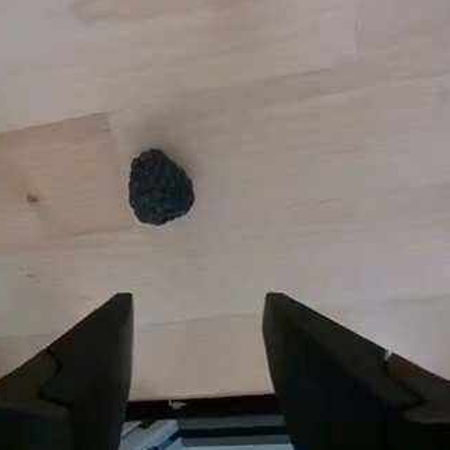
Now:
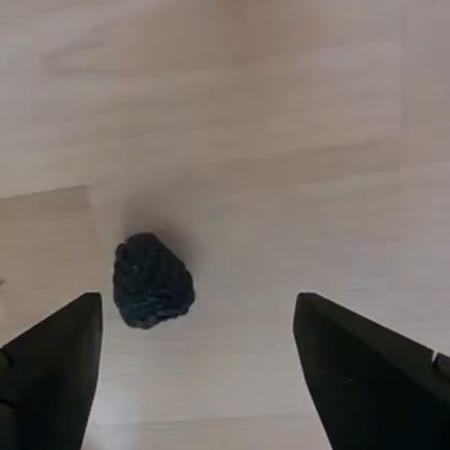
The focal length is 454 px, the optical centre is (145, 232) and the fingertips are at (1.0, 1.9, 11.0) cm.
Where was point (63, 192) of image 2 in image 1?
[86, 118]
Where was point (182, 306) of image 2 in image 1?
[184, 206]
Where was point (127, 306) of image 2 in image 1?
[140, 204]
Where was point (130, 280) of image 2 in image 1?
[142, 183]
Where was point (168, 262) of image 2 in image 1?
[172, 170]
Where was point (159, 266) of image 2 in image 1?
[165, 172]
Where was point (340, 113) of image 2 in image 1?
[311, 44]
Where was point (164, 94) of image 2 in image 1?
[168, 33]
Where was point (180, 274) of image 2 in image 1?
[182, 179]
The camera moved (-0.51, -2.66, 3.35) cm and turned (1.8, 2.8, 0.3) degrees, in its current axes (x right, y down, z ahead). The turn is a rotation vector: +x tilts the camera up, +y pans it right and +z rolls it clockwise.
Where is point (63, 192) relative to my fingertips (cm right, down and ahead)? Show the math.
Match in image 1: (86, 118)
Lens distortion: small
Without the rotation = (86, 118) rotated by (-1.8, -2.8, -0.3) degrees = (63, 133)
Shift in y = 133 − 192 = -59 px
Pixels from centre = 133 − 232 = -99 px
Depth = (focal length × move down − pixels from centre × move ahead) ÷ shift = (454 × (-2.66) − (-99) × 3.35) ÷ (-59) = (-1207.64 − (-331.65)) ÷ (-59) = -875.99 ÷ (-59) = 14.8 cm
Right of the camera = (x − centre x) × depth ÷ focal length = (63 − 145) × 14.8 ÷ 454 = -2.7 cm
Down from the camera = (y − centre y) × depth ÷ focal length = (192 − 232) × 14.8 ÷ 454 = -1.3 cm
From the fingertips = (right, down, depth) − fingertips = (-2.7, -1.3, 14.8) − (1.0, 1.9, 11.0) = (-3.7, -3.2, 3.8) cm
Between the fingers? no
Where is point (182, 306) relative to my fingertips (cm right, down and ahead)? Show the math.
Match in image 1: (184, 206)
Lens distortion: small
Without the rotation = (184, 206) rotated by (-1.8, -2.8, -0.3) degrees = (162, 220)
Shift in y = 220 − 306 = -86 px
Pixels from centre = 220 − 232 = -12 px
Depth = (focal length × move down − pixels from centre × move ahead) ÷ shift = (454 × (-2.66) − (-12) × 3.35) ÷ (-86) = (-1207.64 − (-40.2)) ÷ (-86) = -1167.44 ÷ (-86) = 13.6 cm
Right of the camera = (x − centre x) × depth ÷ focal length = (182 − 145) × 13.6 ÷ 454 = 1.1 cm
Down from the camera = (y − centre y) × depth ÷ focal length = (306 − 232) × 13.6 ÷ 454 = 2.2 cm
From the fingertips = (right, down, depth) − fingertips = (1.1, 2.2, 13.6) − (1.0, 1.9, 11.0) = (0.1, 0.3, 2.6) cm
Between the fingers? no
